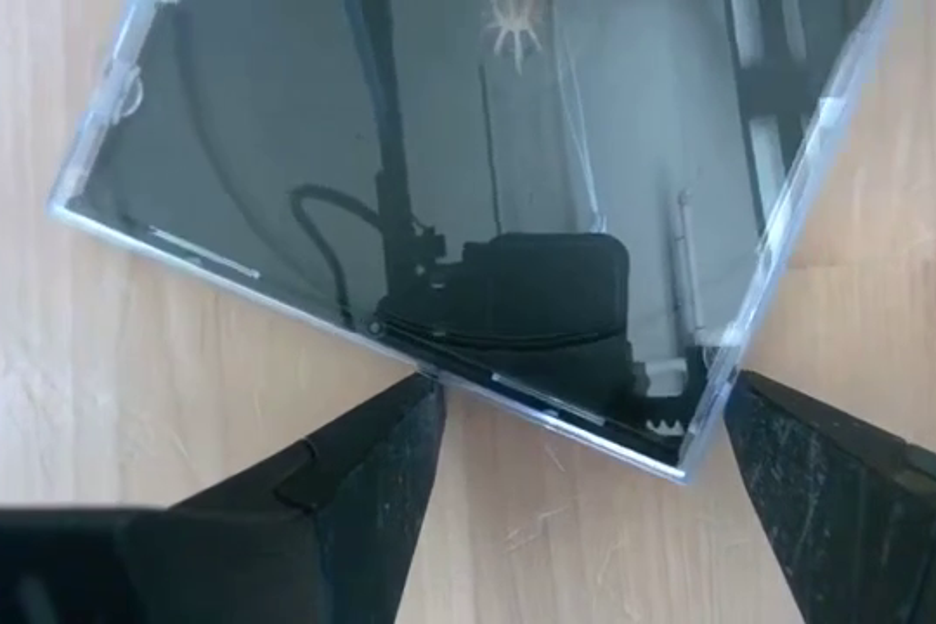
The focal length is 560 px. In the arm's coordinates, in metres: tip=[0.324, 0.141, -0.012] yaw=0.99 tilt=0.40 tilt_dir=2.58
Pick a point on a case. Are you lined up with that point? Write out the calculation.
Case: pixel (694, 455)
Going straight down, the gripper lands at: (584, 408)
Error right in the picture ≈ 0.021 m
Error up in the picture ≈ -0.009 m
Picture right, in the arm's axes = (cos(yaw), sin(yaw)) = (cos(0.99), sin(0.99)) = (0.549, 0.836)
Picture up, in the arm's axes = (-sin(yaw), cos(yaw)) = (-0.836, 0.549)
Move = error right × picture right + error up × picture up = 0.021 × (0.549, 0.836) + (-0.009) × (-0.836, 0.549) = (0.019, 0.013) m
Goal = tip + move = (0.324, 0.141) + (0.019, 0.013) = (0.343, 0.154) m
Length of the move = √(0.019² + 0.013²) = 0.023 m
Lined up (within 0.02 m)? 0.023 ≥ 0.02, so no
